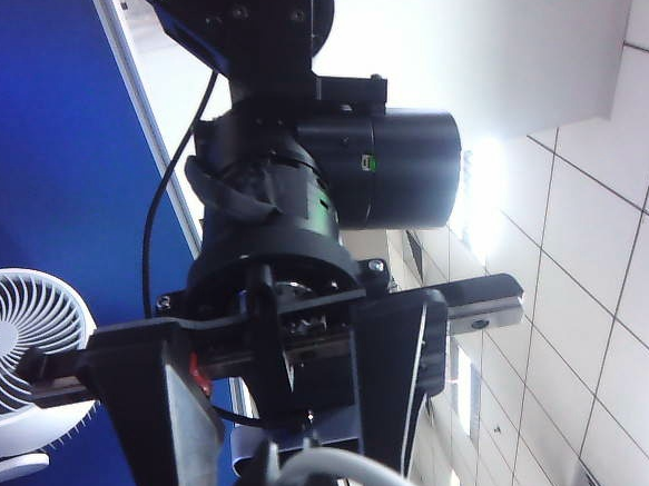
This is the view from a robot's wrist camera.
> depth of the spot at pixel x=344, y=40
Tell me briefly.
Looks like 1.64 metres.
> What's the distance to the spot at pixel x=208, y=284 from the camera position? Tell me briefly.
Around 0.18 metres.
> What's the as-the-crow-flies distance from the spot at pixel x=638, y=81 to the spot at pixel x=344, y=40? Tell me briefly.
I'd say 1.02 metres.
> How far is the spot at pixel x=592, y=113 from me, looking through this camera? Tell me briefly.
Its depth is about 1.90 metres.
> Camera distance of the spot at pixel x=648, y=285? Tell me briefly.
Estimated at 1.88 metres.
> How far is the spot at pixel x=633, y=424 from where the picture was taken? Tell me briefly.
That's 2.14 metres.
